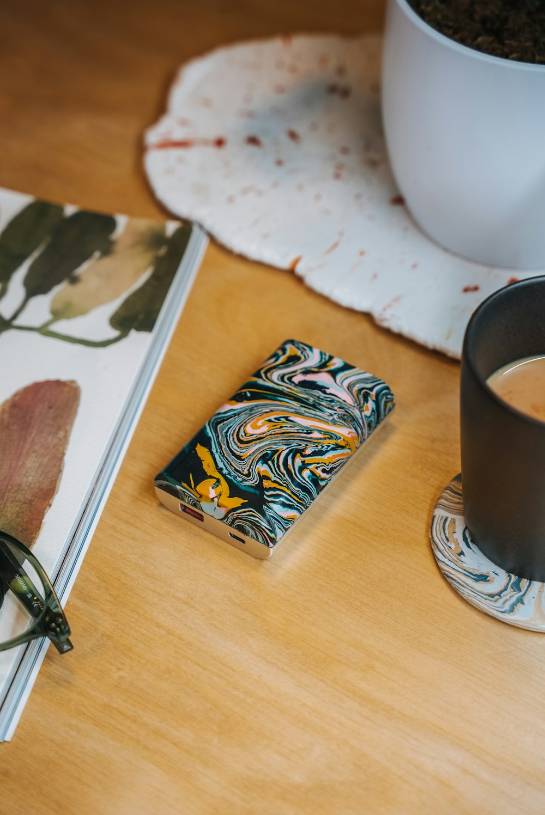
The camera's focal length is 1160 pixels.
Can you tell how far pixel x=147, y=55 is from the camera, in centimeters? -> 73.8cm
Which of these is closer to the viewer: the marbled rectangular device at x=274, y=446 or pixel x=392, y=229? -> The marbled rectangular device at x=274, y=446
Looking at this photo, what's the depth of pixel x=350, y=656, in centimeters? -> 47.2cm
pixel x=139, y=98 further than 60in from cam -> No
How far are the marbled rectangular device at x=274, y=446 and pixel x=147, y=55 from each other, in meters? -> 0.346m
